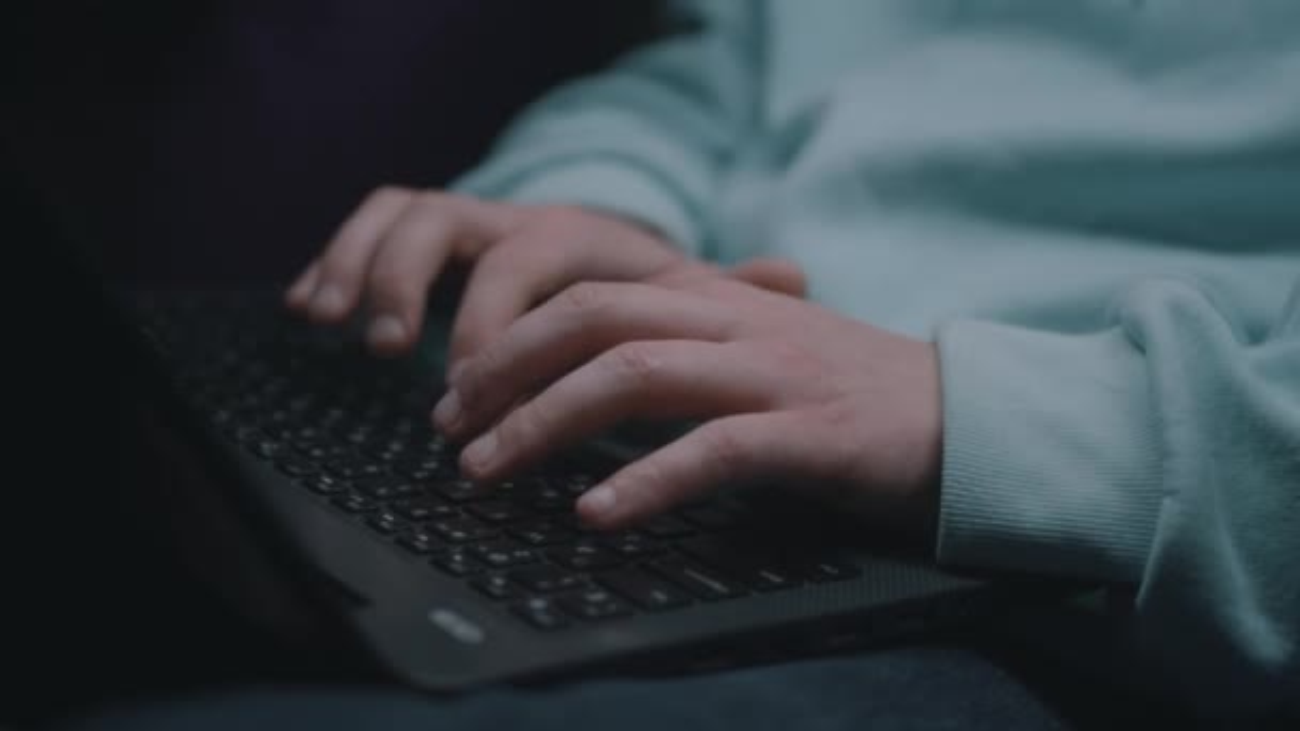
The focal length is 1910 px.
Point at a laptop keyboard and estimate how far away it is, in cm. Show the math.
Position in the image: (420, 477)
Endpoints: (144, 330), (856, 573)
Span in the image = √((856 - 144)² + (573 - 330)²) = 752 px
Real span ≈ 25.0 cm
Distance = focal length · real span / span in the image = 1910 · 25.0 / 752 = 63.5 cm
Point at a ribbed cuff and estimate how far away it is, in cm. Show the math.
Position in the image: (1046, 452)
Endpoints: (1006, 325), (1085, 578)
Span in the image = √((1085 - 1006)² + (578 - 325)²) = 265 px
Real span ≈ 8.7 cm
Distance = focal length · real span / span in the image = 1910 · 8.7 / 265 = 62.7 cm
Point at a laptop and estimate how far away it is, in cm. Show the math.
Position in the image: (471, 554)
Endpoints: (146, 426), (1035, 597)
Span in the image = √((1035 - 146)² + (597 - 426)²) = 905 px
Real span ≈ 27.2 cm
Distance = focal length · real span / span in the image = 1910 · 27.2 / 905 = 57.4 cm
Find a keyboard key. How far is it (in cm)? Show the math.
Position in the image: (695, 578)
Endpoints: (651, 563), (743, 593)
Span in the image = √((743 - 651)² + (593 - 563)²) = 97 px
Real span ≈ 2.9 cm
Distance = focal length · real span / span in the image = 1910 · 2.9 / 97 = 57.1 cm
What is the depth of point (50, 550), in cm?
48.9
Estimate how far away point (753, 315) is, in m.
0.678
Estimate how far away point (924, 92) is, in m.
0.875
